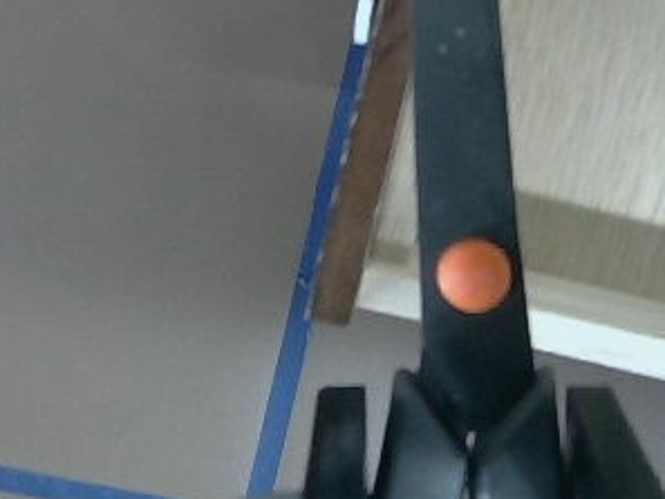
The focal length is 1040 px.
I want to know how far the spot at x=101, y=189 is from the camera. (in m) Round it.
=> 0.39 m
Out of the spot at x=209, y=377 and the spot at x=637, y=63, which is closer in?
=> the spot at x=637, y=63
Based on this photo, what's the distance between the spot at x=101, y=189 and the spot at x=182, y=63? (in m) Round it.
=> 0.06 m
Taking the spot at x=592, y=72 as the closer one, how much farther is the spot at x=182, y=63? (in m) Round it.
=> 0.12 m
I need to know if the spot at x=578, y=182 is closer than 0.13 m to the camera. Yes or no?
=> no
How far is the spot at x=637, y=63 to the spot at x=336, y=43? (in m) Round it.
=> 0.14 m
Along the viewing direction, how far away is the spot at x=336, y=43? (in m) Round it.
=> 0.38 m
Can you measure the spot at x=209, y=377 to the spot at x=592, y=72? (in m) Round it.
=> 0.20 m
